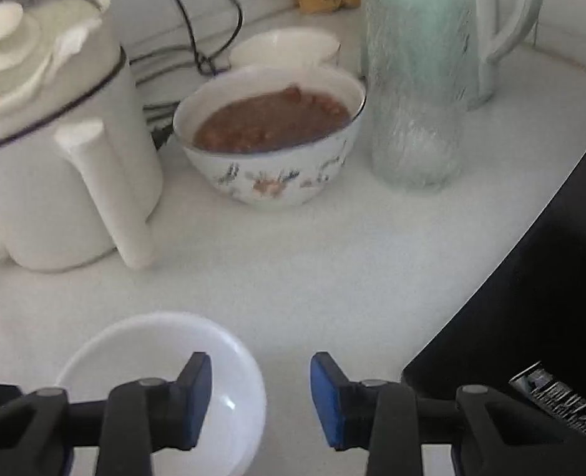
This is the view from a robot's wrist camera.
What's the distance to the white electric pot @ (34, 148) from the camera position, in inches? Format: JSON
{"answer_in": 10}

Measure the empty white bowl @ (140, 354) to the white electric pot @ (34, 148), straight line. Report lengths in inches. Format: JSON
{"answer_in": 6}

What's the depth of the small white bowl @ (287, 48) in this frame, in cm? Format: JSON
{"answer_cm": 47}

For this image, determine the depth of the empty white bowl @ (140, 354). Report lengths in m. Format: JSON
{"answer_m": 0.25}

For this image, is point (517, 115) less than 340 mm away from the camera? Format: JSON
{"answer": false}

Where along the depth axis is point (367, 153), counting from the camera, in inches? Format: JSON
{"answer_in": 16}

